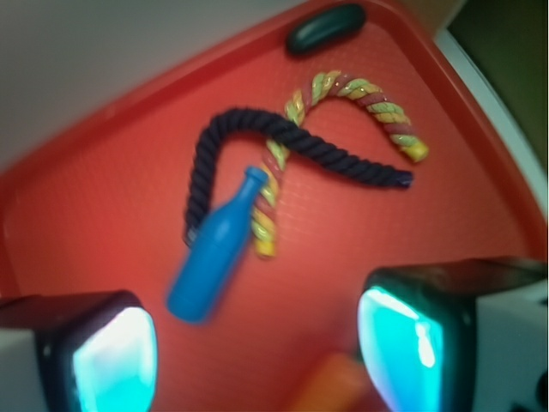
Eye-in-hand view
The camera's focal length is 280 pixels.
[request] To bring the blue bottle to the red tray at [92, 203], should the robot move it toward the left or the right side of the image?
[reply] Left
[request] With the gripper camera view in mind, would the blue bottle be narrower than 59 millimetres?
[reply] Yes
